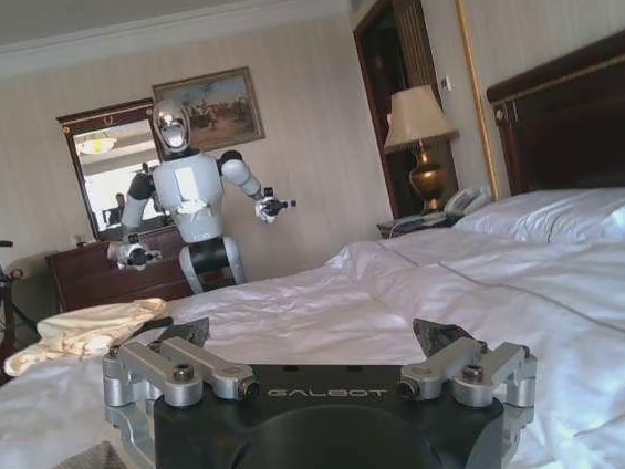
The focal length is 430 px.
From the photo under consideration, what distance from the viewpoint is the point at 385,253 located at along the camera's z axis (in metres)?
1.467

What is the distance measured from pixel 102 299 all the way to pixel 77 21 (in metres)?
2.074

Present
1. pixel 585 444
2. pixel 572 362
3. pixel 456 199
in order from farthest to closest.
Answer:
pixel 456 199 > pixel 572 362 > pixel 585 444

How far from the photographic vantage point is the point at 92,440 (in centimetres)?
71.8

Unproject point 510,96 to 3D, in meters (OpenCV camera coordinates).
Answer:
(0.894, -0.624, 1.982)

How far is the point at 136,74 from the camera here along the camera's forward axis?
3438 millimetres

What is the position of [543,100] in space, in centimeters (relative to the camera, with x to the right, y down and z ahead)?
(95.5, -55.7, 181.8)

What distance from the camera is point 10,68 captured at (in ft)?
10.653

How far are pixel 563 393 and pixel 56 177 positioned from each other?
374.8 centimetres

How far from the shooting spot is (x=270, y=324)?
1.209 m

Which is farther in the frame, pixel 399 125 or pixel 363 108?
pixel 363 108

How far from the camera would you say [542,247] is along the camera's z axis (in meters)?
1.043

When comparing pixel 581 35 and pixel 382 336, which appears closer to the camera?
pixel 382 336

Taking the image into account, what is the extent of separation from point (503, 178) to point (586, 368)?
1897 mm

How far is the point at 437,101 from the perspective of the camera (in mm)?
2704

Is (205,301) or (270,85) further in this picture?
(270,85)

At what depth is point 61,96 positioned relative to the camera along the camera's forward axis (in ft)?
10.946

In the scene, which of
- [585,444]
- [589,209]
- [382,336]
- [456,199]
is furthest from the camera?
[456,199]

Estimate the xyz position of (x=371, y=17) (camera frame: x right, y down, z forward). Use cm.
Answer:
(44.9, -167.0, 330.8)

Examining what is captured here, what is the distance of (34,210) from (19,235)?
231 mm

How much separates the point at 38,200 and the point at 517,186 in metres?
3.419

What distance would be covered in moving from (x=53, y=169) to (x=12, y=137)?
1.288ft

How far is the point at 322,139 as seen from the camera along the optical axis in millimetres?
3781
